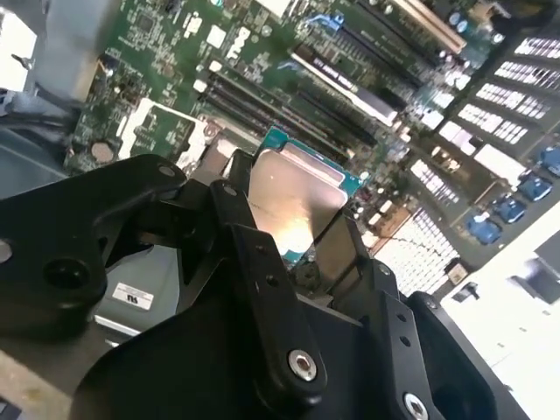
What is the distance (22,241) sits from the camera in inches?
2.45

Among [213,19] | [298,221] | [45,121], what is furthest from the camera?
[45,121]

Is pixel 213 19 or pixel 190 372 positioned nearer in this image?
pixel 190 372

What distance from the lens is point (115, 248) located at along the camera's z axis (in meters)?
0.093

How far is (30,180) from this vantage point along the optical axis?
0.324 metres

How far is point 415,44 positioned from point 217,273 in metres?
0.281

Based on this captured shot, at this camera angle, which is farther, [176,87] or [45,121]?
[45,121]

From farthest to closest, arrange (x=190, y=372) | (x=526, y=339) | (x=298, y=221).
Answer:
(x=526, y=339)
(x=298, y=221)
(x=190, y=372)

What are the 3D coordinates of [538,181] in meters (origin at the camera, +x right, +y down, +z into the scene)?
(0.170, -0.018, 0.225)

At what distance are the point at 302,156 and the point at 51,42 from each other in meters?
0.294

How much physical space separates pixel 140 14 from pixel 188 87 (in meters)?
0.065

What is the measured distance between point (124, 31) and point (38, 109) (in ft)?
0.404

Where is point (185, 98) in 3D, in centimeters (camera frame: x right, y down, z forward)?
(-8.4, -10.0, 31.0)

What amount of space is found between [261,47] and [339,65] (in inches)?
2.69

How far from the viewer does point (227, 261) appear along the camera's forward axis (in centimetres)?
8.6

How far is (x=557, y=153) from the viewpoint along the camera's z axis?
214 mm

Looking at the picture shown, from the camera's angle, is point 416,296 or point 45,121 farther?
point 45,121

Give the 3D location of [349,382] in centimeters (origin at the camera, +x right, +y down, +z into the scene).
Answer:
(1.4, 3.6, 7.1)

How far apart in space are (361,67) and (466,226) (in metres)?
0.158

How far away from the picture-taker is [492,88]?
0.933 feet

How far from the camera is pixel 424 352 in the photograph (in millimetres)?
101

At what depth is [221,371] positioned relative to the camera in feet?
0.209

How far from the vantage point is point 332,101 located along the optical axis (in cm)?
31.2
